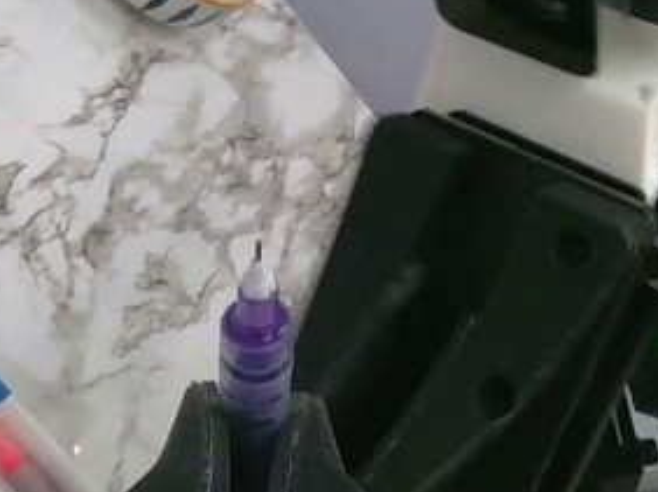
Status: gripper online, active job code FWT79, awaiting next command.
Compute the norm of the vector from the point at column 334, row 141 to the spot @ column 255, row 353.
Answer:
52.9 centimetres
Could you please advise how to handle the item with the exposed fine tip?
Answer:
Please hold it gently by the barrel and keep the tip from pressing against anything, so it doesn't bend or leave marks.
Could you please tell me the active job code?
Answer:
The active job code is FWT79.
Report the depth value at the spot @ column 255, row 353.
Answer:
11.9 centimetres
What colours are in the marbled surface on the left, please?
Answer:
White with grey-brown veins
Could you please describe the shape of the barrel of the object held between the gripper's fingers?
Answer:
It is cylindrical, narrowing to a thin point at the top.
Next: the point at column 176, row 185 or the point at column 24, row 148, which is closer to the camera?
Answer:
the point at column 24, row 148
